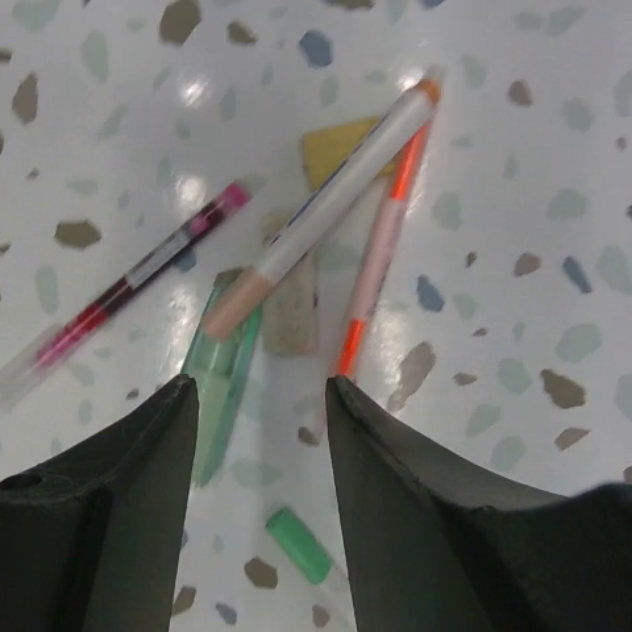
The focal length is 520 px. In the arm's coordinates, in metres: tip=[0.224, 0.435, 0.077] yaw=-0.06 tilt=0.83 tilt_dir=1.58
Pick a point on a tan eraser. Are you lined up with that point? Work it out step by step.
Tan eraser: pixel (290, 308)
Spot straight below the gripper: (273, 359)
Gap right in the picture: about 0.007 m
Gap up in the picture: about 0.021 m
Picture right, in the arm's axes = (cos(yaw), sin(yaw)) = (cos(-0.06), sin(-0.06)) = (0.998, -0.060)
Picture up, in the arm's axes = (-sin(yaw), cos(yaw)) = (0.060, 0.998)
Move = gap right * picture right + gap up * picture up = 0.007 * (0.998, -0.060) + 0.021 * (0.060, 0.998) = (0.008, 0.021) m
Goal = tip + move = (0.224, 0.435) + (0.008, 0.021) = (0.232, 0.456) m
Distance to move = sqrt(0.008^2 + 0.021^2) = 0.022 m
Lined up (within 0.02 m)? 0.022 >= 0.02, so no
